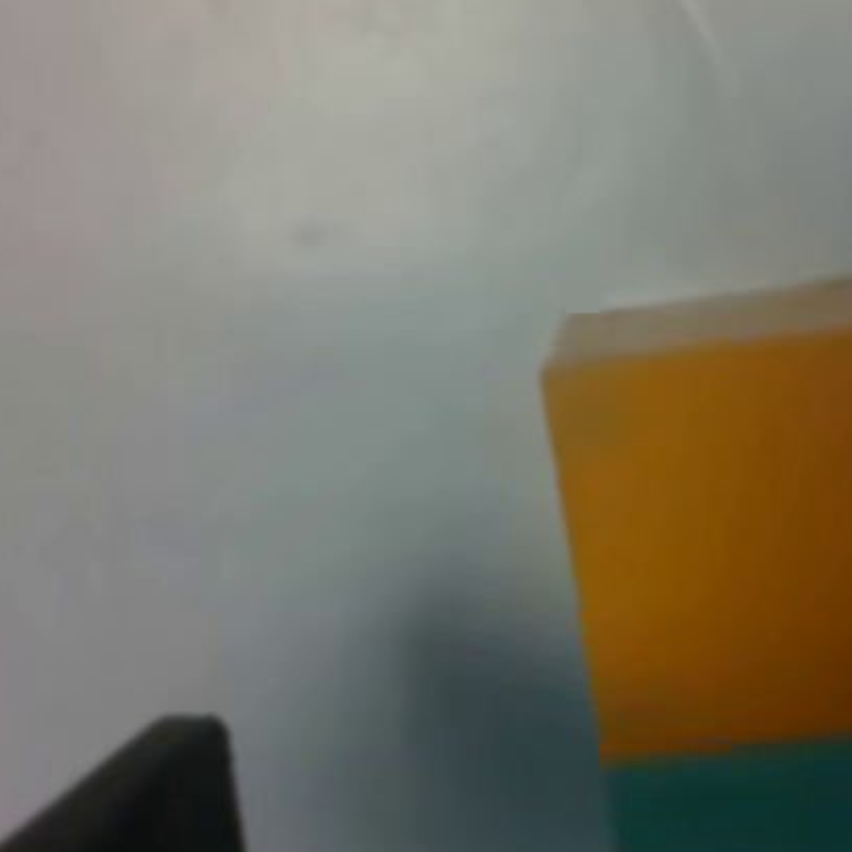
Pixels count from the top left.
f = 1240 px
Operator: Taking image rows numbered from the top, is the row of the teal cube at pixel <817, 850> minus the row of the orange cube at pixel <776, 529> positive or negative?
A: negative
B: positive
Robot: B
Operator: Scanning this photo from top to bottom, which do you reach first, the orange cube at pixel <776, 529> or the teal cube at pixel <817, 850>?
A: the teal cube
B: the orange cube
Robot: B
